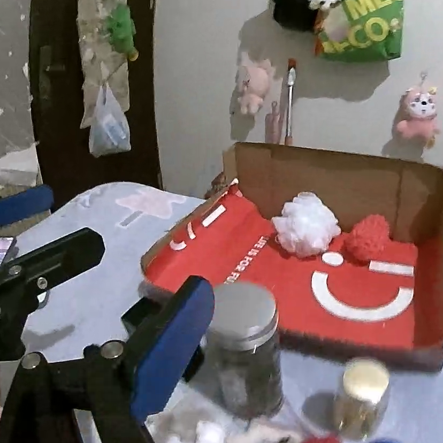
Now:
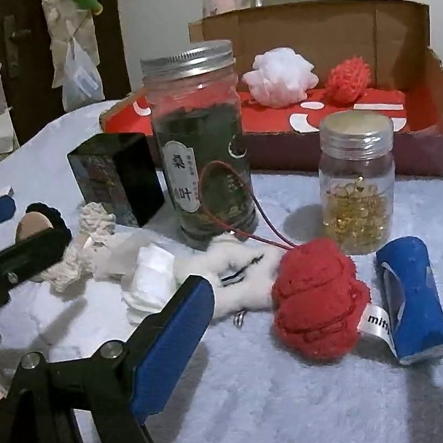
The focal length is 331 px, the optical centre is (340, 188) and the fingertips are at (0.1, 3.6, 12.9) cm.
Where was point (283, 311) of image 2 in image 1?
out of view
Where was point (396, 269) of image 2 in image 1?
out of view
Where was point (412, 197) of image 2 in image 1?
[401, 394]
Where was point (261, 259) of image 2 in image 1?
[287, 442]
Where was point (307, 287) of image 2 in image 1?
out of view
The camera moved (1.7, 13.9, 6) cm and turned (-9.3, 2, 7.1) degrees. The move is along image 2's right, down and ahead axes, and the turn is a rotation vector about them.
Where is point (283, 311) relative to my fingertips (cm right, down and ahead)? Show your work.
Same point in image 1: out of view, so can't triangulate
Estimated depth: about 14.0 cm
Right of the camera: about -2.6 cm
Down from the camera: about 5.5 cm
From the fingertips = (right, down, depth) - fingertips = (-2.6, 5.5, 14.0) - (0.1, 3.6, 12.9) = (-2.7, 1.9, 1.1) cm
Is that point where the fingertips would close? no
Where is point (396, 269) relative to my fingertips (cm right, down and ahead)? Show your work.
Same point in image 1: out of view, so can't triangulate
Estimated depth: about 16.6 cm
Right of the camera: about 2.9 cm
Down from the camera: about 4.2 cm
From the fingertips = (right, down, depth) - fingertips = (2.9, 4.2, 16.6) - (0.1, 3.6, 12.9) = (2.8, 0.6, 3.7) cm
Is that point where the fingertips would close? no
